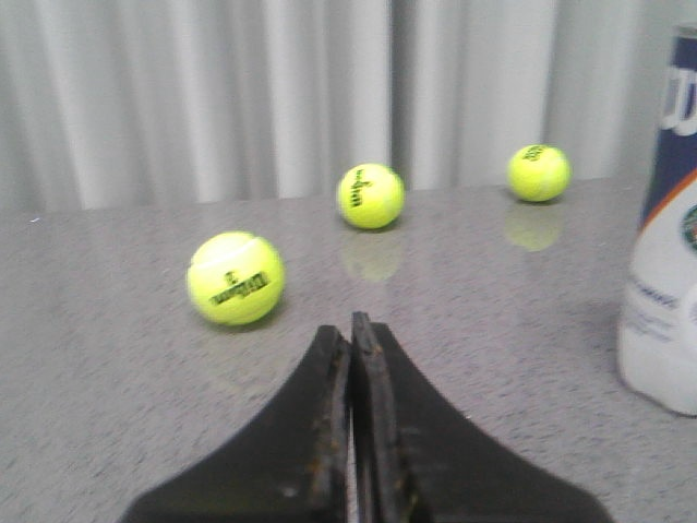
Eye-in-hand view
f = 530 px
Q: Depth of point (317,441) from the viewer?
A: approximately 2.9 inches
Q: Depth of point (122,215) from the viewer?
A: approximately 25.1 inches
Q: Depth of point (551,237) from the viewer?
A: approximately 20.7 inches
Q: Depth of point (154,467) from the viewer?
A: approximately 11.3 inches
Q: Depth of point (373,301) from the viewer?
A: approximately 17.0 inches
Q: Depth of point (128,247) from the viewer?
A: approximately 21.7 inches
